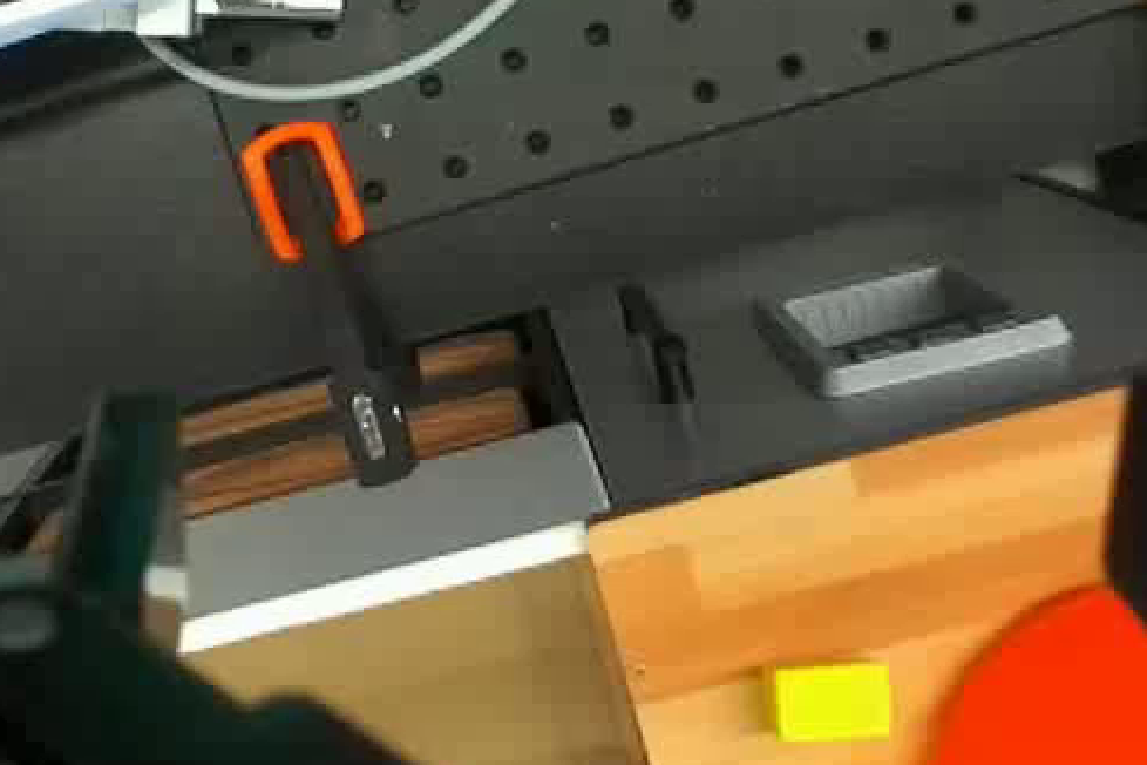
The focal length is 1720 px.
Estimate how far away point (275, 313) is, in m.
0.553
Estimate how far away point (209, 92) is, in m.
0.543
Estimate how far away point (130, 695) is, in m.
0.103
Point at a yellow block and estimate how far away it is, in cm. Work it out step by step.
Position in the image: (826, 695)
Endpoints: (775, 706), (892, 699)
Size in the image = sqrt((892 - 775)^2 + (706 - 699)^2) = 117 px
Real size ≈ 4.4 cm
Distance from the camera = focal length * real size / size in the image = 1720 * 4.4 / 117 = 64.7 cm
